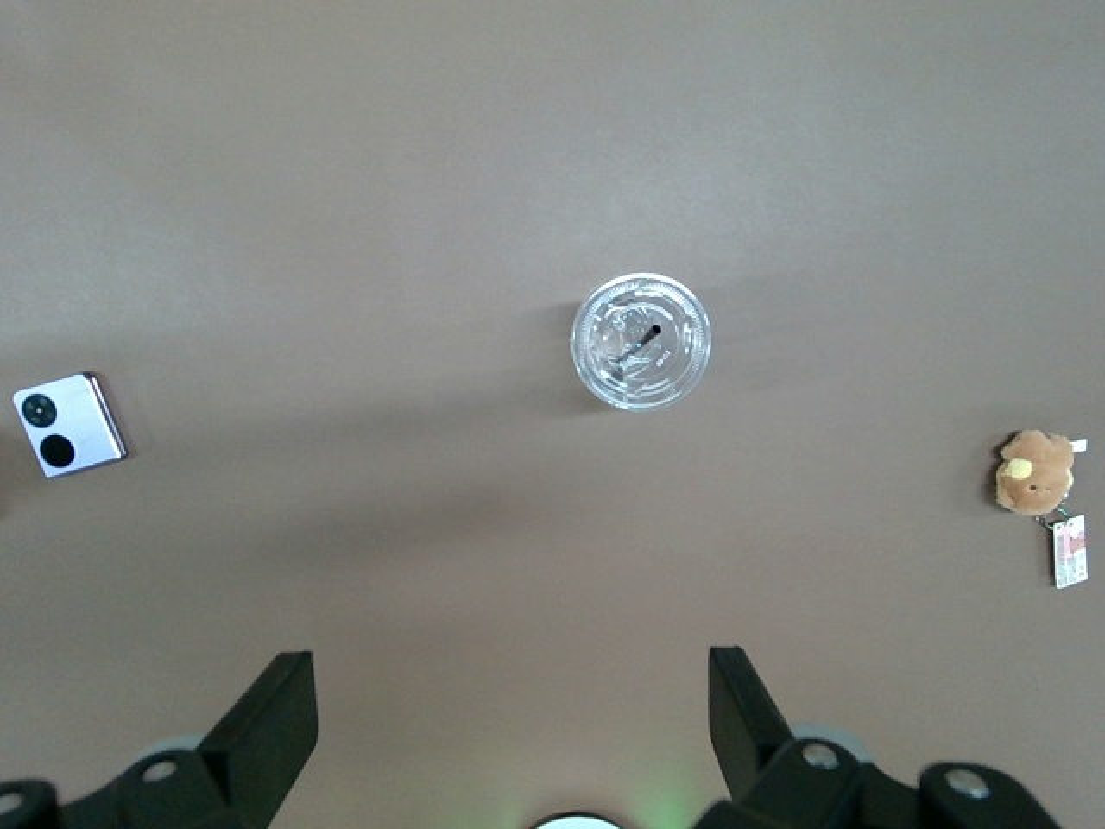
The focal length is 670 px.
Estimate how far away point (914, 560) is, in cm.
64.4
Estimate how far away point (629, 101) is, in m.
0.570
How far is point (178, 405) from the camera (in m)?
0.623
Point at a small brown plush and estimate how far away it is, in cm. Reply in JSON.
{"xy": [1033, 475], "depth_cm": 59.7}
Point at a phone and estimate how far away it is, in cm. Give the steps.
Location: (69, 425)
Endpoints: (53, 383), (86, 468)
Span in the image = √((86 - 53)² + (468 - 383)²) = 91 px
Real span ≈ 8.3 cm
Depth = focal length · real span / span in the image = 670 · 8.3 / 91 = 61.1 cm
